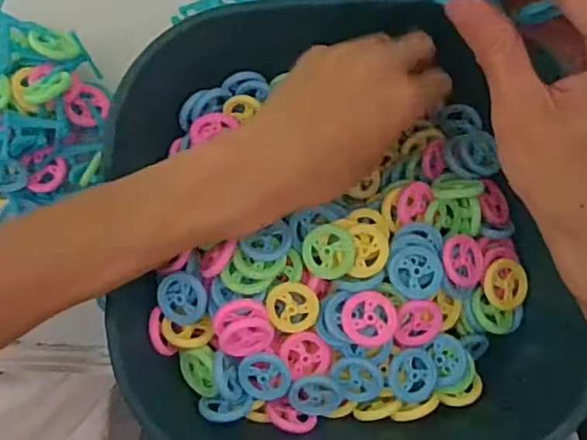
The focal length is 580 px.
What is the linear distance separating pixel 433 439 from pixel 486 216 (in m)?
0.133

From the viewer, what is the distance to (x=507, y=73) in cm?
24.1

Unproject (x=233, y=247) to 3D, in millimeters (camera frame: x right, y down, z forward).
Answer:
(-33, 15, 318)

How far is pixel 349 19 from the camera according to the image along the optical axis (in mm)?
337

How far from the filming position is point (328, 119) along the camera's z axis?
0.280 metres

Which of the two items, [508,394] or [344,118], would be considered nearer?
[344,118]

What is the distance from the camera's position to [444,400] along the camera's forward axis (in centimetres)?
33.7

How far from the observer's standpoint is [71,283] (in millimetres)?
281

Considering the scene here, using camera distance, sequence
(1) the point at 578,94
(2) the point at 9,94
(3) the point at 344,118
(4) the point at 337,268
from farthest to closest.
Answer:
1. (2) the point at 9,94
2. (4) the point at 337,268
3. (3) the point at 344,118
4. (1) the point at 578,94

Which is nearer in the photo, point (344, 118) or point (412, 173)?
point (344, 118)

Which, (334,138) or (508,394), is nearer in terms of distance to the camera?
(334,138)

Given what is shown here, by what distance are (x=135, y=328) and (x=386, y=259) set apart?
0.465 feet

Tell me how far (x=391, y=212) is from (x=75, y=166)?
0.203 m

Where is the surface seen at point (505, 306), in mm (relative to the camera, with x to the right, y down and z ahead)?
(124, 50, 341)

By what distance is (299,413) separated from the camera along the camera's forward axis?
0.335 metres

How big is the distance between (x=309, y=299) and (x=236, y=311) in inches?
1.64

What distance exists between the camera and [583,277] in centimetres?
25.5

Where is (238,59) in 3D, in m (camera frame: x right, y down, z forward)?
(-0.033, -0.096, 0.350)

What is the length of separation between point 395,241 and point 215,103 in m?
0.136

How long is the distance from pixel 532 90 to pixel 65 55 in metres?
0.275

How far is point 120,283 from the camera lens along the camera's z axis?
0.286 m

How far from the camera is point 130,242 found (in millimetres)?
283

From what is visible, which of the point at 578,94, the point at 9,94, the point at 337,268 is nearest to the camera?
the point at 578,94
